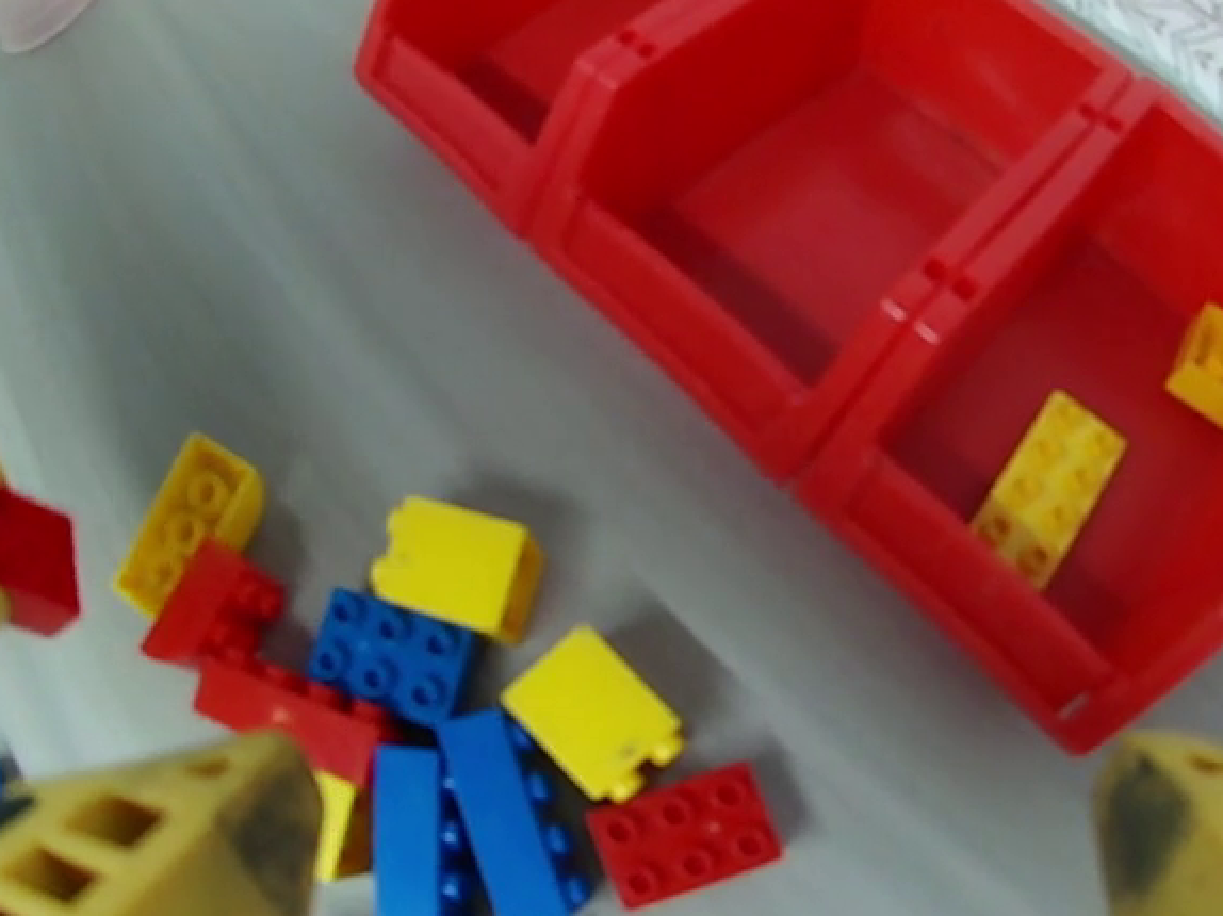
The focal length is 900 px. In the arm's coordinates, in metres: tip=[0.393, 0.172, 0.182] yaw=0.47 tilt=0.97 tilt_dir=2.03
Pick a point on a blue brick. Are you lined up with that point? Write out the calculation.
Blue brick: at (523, 851)
Going straight down, the gripper lands at: (719, 799)
Offset right in the image ≈ -0.052 m
Offset up in the image ≈ -0.017 m
Image right, in the arm's axes = (cos(yaw), sin(yaw)) = (cos(0.47), sin(0.47)) = (0.892, 0.453)
Image up, in the arm's axes = (-sin(yaw), cos(yaw)) = (-0.453, 0.892)
Move = offset right × image right + offset up × image up = -0.052 × (0.892, 0.453) + (-0.017) × (-0.453, 0.892) = (-0.039, -0.039) m
Target = tip + move = (0.393, 0.172) + (-0.039, -0.039) = (0.354, 0.133) m
Distance to move = √((-0.039)² + (-0.039)²) = 0.055 m
Lined up (within 0.02 m)? 0.055 ≥ 0.02, so no
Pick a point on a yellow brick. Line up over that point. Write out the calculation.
Yellow brick: at (580, 701)
Going straight down, the gripper lands at: (719, 799)
Offset right in the image ≈ -0.037 m
Offset up in the image ≈ 0.027 m
Image right, in the arm's axes = (cos(yaw), sin(yaw)) = (cos(0.47), sin(0.47)) = (0.892, 0.453)
Image up, in the arm's axes = (-sin(yaw), cos(yaw)) = (-0.453, 0.892)
Move = offset right × image right + offset up × image up = -0.037 × (0.892, 0.453) + 0.027 × (-0.453, 0.892) = (-0.045, 0.007) m
Target = tip + move = (0.393, 0.172) + (-0.045, 0.007) = (0.348, 0.179) m
Distance to move = √((-0.045)² + 0.007²) = 0.046 m
Already lined up (within 0.02 m)? 0.046 ≥ 0.02, so no
